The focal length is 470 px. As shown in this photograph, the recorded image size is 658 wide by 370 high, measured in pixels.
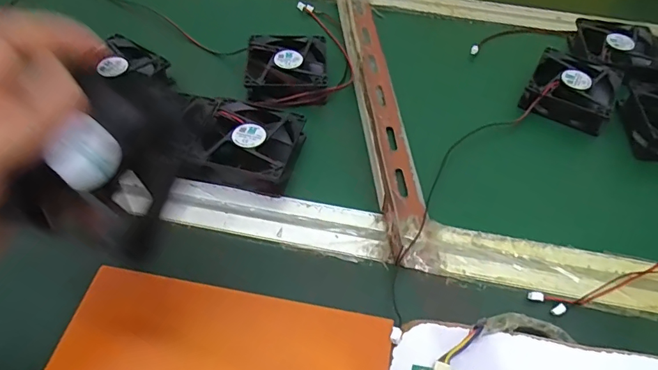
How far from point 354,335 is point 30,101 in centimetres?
21.8

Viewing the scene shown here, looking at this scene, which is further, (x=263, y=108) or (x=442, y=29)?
(x=442, y=29)

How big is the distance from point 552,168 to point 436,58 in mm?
172

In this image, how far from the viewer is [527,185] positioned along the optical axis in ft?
1.68

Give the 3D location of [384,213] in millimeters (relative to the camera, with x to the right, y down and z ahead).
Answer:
(45, 23, 371)

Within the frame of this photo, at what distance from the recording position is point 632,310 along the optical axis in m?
0.33

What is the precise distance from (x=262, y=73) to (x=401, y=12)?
0.21 meters

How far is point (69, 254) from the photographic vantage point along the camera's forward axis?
31.2 cm

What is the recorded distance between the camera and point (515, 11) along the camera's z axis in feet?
1.88

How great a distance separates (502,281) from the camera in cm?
34.5

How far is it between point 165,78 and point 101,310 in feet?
0.79

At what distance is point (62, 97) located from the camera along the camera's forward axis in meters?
0.21

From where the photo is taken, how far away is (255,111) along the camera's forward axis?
0.42 meters

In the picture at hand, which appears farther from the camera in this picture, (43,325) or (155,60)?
(155,60)

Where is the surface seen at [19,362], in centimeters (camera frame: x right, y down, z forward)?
(-22.0, 12.6, 33.0)

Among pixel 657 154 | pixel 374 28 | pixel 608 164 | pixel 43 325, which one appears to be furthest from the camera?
pixel 374 28

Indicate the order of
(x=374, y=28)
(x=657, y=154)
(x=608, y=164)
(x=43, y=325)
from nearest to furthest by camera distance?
(x=43, y=325) → (x=657, y=154) → (x=608, y=164) → (x=374, y=28)

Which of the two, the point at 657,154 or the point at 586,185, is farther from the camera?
the point at 586,185

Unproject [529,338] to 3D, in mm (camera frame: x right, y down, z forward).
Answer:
(129, 99, 301)

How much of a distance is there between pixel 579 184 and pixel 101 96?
0.47m

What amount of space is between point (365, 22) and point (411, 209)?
259mm

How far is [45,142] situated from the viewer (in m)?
0.21

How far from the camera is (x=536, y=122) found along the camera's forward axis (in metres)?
0.48
